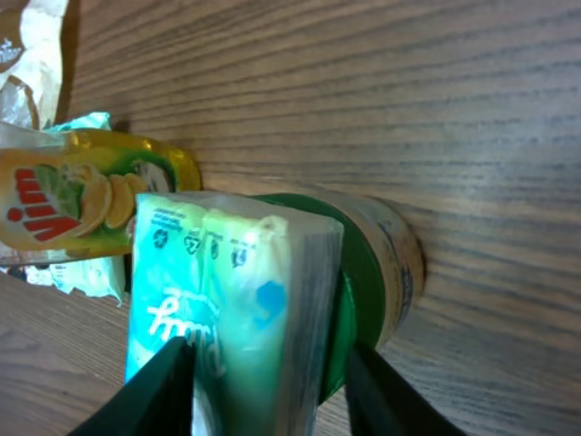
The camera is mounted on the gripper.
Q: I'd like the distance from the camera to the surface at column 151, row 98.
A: approximately 25.1 centimetres
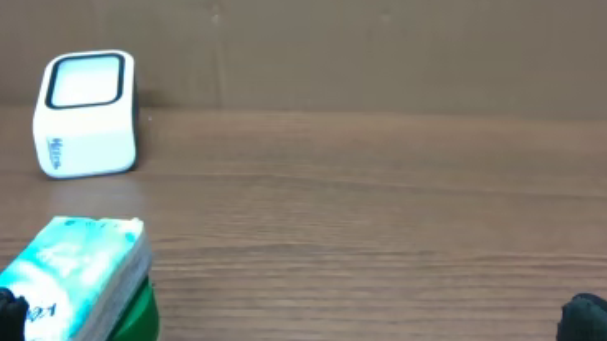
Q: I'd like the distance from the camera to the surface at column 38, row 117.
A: approximately 49.1 centimetres
